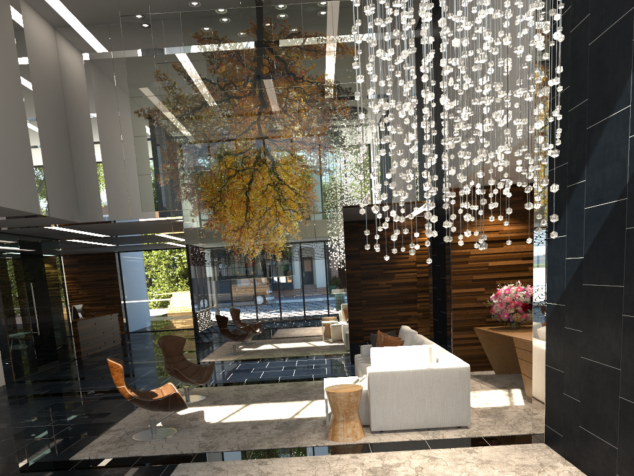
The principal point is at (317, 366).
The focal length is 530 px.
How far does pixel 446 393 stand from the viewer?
17.9ft

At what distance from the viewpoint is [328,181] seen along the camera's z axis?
8351mm

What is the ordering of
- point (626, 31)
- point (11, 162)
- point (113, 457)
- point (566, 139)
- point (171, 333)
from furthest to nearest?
1. point (171, 333)
2. point (11, 162)
3. point (113, 457)
4. point (566, 139)
5. point (626, 31)

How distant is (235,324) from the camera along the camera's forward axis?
967 centimetres

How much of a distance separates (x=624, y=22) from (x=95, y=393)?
26.2ft

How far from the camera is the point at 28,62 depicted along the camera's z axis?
7936mm

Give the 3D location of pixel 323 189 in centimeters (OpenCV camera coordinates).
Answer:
(10, -276, 837)

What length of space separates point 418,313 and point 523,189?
486 centimetres

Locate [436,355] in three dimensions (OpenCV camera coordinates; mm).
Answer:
(1256, -115, 5626)

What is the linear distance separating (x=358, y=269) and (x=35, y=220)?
21.8 feet

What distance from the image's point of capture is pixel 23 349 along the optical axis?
1056 cm

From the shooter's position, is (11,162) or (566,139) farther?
(11,162)

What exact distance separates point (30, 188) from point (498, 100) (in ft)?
23.2

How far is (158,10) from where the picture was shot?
27.8 feet

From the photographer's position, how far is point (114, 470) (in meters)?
4.95

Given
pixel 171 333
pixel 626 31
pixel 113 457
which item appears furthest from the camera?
pixel 171 333

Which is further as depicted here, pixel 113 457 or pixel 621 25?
pixel 113 457

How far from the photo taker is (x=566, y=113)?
13.7ft

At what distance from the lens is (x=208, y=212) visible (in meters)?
8.43

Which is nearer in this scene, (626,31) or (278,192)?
(626,31)

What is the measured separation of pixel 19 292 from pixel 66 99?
3.78 meters

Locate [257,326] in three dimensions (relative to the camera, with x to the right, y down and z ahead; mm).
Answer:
(-1071, -725, 9672)

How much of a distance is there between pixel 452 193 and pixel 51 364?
33.8 ft
